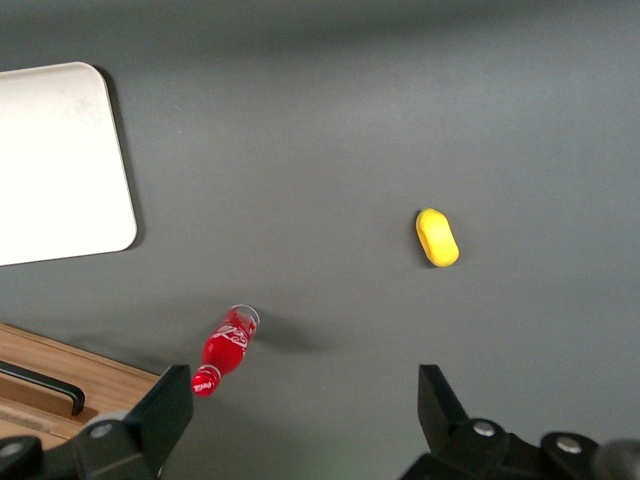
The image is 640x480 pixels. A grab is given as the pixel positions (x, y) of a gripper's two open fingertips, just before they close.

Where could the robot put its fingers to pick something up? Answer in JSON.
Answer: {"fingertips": [[413, 245], [453, 229]]}

